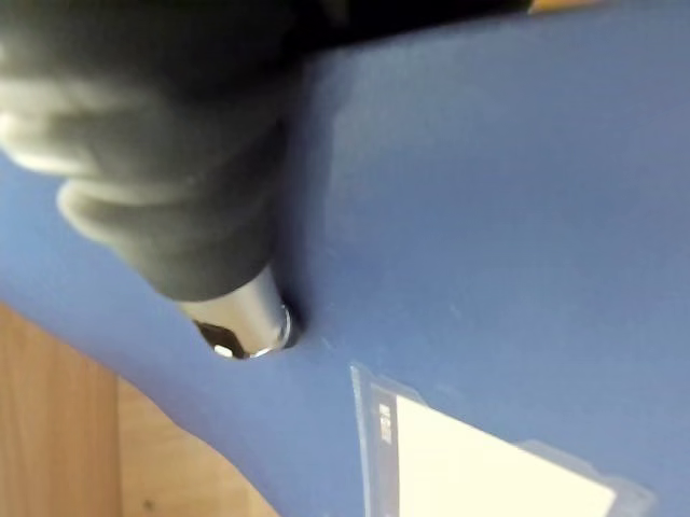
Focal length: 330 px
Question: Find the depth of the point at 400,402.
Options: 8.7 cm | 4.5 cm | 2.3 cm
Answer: 8.7 cm

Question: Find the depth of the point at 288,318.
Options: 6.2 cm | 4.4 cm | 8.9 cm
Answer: 8.9 cm

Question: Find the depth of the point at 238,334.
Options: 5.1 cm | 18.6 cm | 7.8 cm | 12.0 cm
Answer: 7.8 cm

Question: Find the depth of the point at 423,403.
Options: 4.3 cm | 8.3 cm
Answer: 8.3 cm

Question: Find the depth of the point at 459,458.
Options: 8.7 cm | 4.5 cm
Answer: 8.7 cm

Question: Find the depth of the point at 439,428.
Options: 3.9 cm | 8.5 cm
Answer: 8.5 cm

